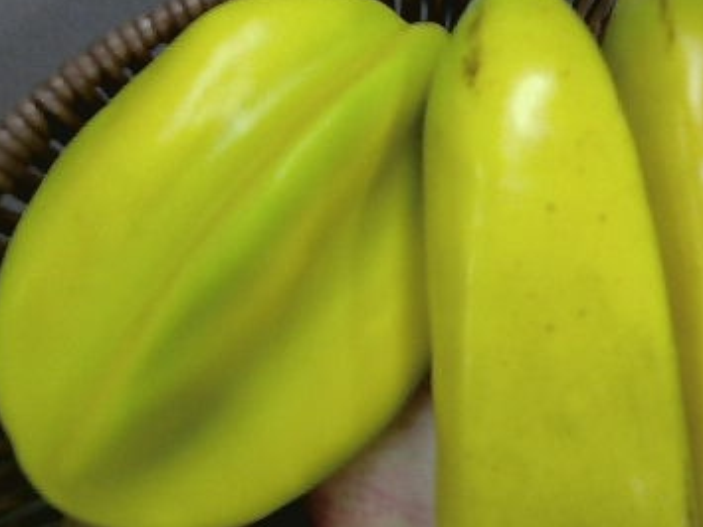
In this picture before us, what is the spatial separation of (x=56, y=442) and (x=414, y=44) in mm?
84

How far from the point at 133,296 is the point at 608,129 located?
7.4cm

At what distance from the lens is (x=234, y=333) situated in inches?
5.80

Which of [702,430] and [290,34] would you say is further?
[290,34]

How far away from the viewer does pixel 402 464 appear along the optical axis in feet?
0.52

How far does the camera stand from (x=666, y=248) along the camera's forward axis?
0.13 m

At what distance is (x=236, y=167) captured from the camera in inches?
5.66

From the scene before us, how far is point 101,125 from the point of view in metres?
0.16

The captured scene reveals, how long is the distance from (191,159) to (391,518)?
70mm

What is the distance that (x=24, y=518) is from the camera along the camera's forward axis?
0.19 meters

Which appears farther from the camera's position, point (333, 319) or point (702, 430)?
point (333, 319)

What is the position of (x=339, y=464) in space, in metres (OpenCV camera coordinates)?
(-0.002, 0.035, 0.162)

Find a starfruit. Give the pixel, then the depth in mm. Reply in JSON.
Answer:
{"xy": [212, 268], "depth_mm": 142}

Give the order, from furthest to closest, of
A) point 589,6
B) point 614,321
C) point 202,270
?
point 589,6
point 202,270
point 614,321

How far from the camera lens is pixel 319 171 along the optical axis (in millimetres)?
144

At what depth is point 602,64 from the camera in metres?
0.14

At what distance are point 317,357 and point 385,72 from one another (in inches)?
1.90

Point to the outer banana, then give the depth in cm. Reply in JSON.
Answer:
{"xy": [561, 369], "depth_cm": 11.9}

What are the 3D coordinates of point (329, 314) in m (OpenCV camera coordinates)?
(-0.003, 0.008, 0.153)
